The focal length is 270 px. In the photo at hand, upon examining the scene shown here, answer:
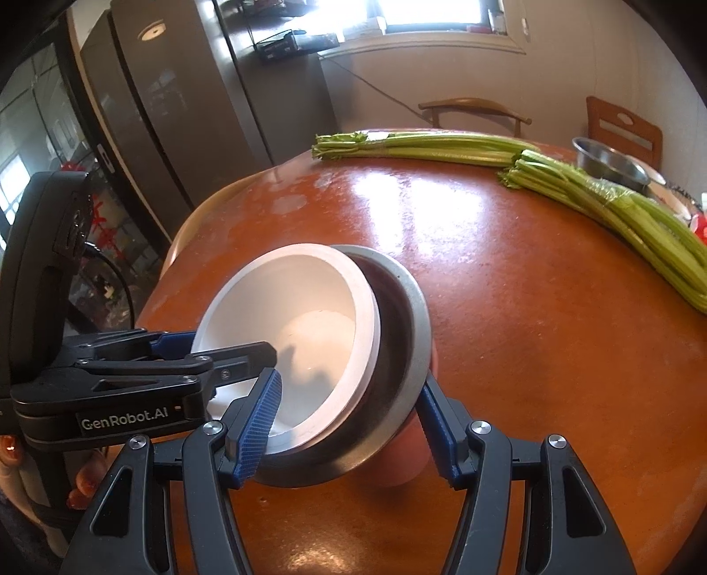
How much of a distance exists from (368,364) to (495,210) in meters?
0.292

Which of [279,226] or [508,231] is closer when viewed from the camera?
[508,231]

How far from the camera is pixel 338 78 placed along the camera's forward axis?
0.946m

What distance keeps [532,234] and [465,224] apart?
0.269 ft

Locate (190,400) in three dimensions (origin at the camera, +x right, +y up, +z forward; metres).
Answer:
(-0.056, -0.034, 0.080)

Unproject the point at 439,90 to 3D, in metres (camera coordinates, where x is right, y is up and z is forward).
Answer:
(0.392, 0.920, 0.870)

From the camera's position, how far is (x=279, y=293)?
15.6 centimetres

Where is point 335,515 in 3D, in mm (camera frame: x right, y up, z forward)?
(-8, -137, 137)

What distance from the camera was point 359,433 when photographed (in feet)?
0.323

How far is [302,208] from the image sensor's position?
1.220 feet

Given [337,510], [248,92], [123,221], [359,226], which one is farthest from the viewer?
[123,221]

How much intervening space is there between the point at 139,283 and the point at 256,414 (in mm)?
1755

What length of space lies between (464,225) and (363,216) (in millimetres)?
125

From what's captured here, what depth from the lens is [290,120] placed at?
83.4cm

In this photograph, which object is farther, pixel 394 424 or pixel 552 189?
pixel 552 189

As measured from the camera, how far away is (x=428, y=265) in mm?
255

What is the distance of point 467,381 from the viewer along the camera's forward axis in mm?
177

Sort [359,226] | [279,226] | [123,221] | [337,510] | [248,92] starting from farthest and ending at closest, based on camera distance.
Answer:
[123,221] → [248,92] → [279,226] → [359,226] → [337,510]

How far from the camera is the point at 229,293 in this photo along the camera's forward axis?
0.145m

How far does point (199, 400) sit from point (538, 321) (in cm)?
24.1

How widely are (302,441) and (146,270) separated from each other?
1822 mm

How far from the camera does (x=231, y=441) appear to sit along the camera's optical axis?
68 millimetres
